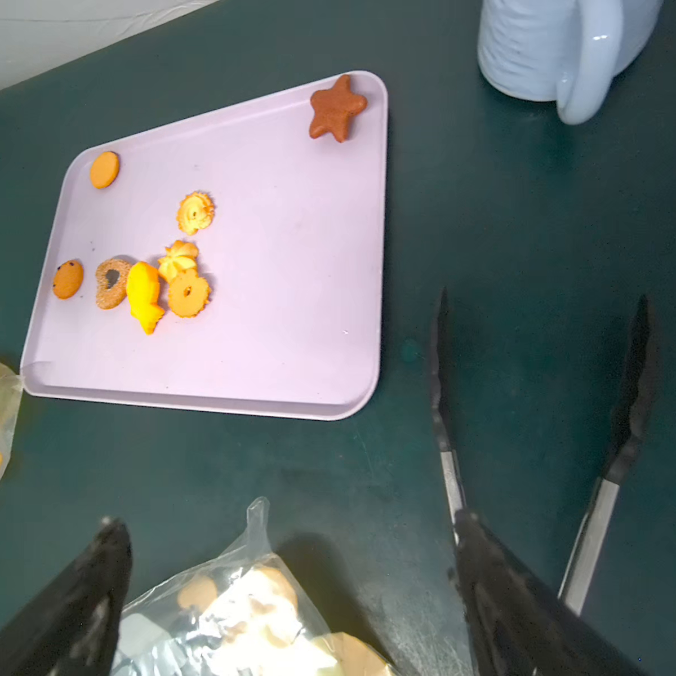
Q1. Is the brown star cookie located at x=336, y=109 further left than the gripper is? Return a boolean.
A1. false

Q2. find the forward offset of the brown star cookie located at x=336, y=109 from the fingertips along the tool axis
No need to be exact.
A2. 30 cm

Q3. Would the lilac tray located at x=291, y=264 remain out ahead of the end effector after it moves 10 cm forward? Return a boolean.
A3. true

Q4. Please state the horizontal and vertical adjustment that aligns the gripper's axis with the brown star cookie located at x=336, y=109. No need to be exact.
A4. right 4 cm, up 10 cm

